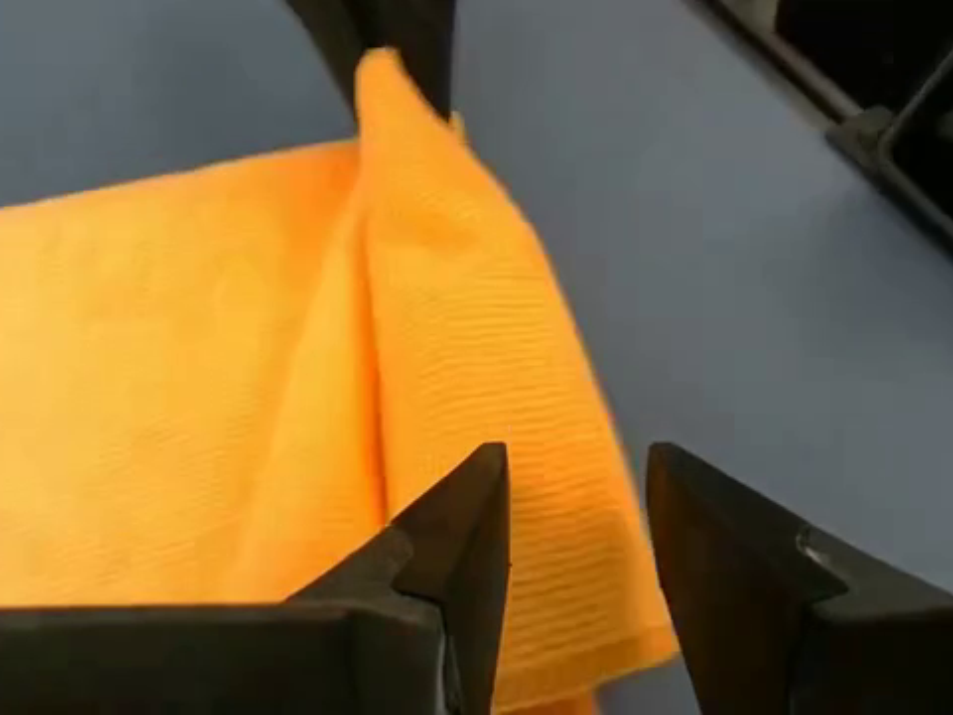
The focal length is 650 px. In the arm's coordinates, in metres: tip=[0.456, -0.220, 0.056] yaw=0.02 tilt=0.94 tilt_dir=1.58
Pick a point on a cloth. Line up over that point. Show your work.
Cloth: pixel (205, 354)
Going straight down, the gripper lands at: (573, 494)
Error right in the picture ≈ -0.090 m
Error up in the picture ≈ 0.049 m
Picture right, in the arm's axes = (cos(yaw), sin(yaw)) = (cos(0.02), sin(0.02)) = (1.000, 0.020)
Picture up, in the arm's axes = (-sin(yaw), cos(yaw)) = (-0.020, 1.000)
Move = error right × picture right + error up × picture up = -0.090 × (1.000, 0.020) + 0.049 × (-0.020, 1.000) = (-0.091, 0.047) m
Target = tip + move = (0.456, -0.220) + (-0.091, 0.047) = (0.365, -0.173) m
Distance to move = √((-0.091)² + 0.047²) = 0.102 m
Lined up before moving (within 0.02 m)? 0.102 ≥ 0.02, so no
